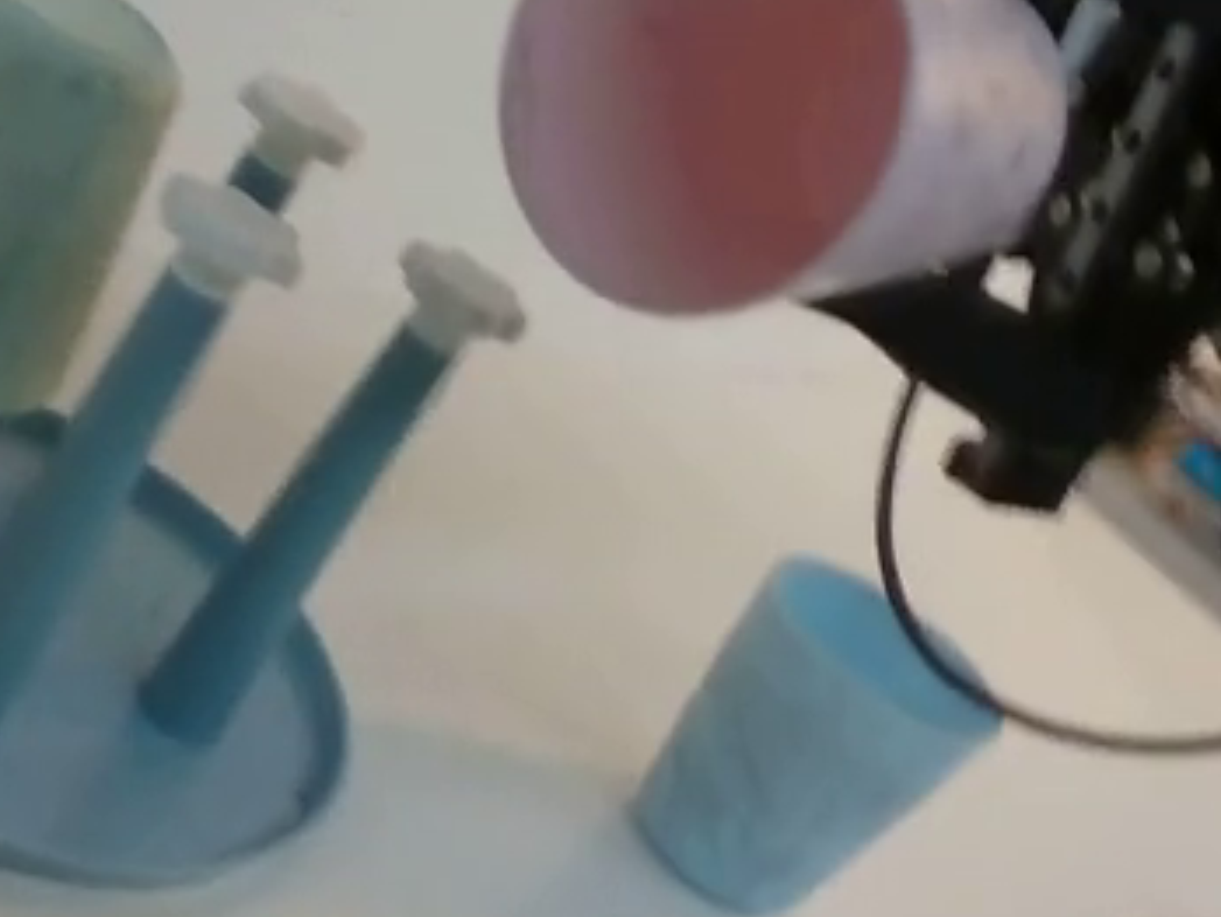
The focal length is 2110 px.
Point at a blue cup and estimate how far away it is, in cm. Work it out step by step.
Pixel: (820, 729)
Edge pixels: (663, 860), (902, 634)
Size in pixels = √((902 − 663)² + (860 − 634)²) = 329 px
True size ≈ 9.9 cm
Depth = focal length × true size / size in pixels = 2110 × 9.9 / 329 = 63.5 cm
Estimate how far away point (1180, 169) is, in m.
0.426
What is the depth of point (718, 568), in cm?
82.8
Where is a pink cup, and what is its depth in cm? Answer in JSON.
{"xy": [774, 99], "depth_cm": 32.7}
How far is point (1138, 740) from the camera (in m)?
0.877
